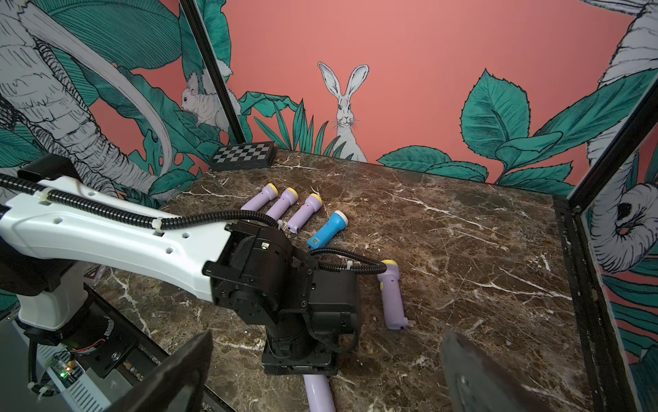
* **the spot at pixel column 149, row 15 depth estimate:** 702 millimeters
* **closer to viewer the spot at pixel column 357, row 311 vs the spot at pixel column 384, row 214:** the spot at pixel column 357, row 311
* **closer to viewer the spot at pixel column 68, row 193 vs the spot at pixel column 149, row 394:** the spot at pixel column 149, row 394
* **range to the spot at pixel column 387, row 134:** 762 millimeters
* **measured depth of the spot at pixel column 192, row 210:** 755 millimeters
